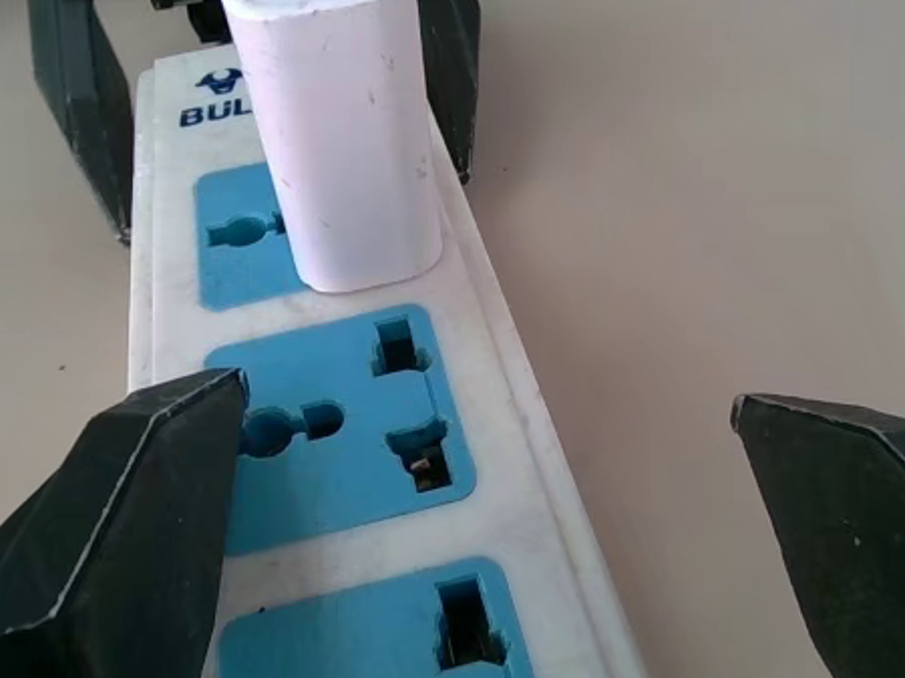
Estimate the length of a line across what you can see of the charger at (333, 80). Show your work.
Physical size ~ 2.3 cm
Edges: (252, 97), (422, 63)
Apparent size = sqrt((422 - 252)**2 + (97 - 63)**2) = 173 px
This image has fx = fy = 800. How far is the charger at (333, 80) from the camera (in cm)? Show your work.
Distance from the camera = focal length * physical size / apparent size = 800 * 2.3 / 173 = 10.6 cm
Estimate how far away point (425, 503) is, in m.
0.10
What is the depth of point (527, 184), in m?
0.18
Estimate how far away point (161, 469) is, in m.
0.07
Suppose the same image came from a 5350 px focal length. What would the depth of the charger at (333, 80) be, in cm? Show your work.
Distance from the camera = focal length * physical size / apparent size = 5350 * 2.3 / 173 = 71.1 cm
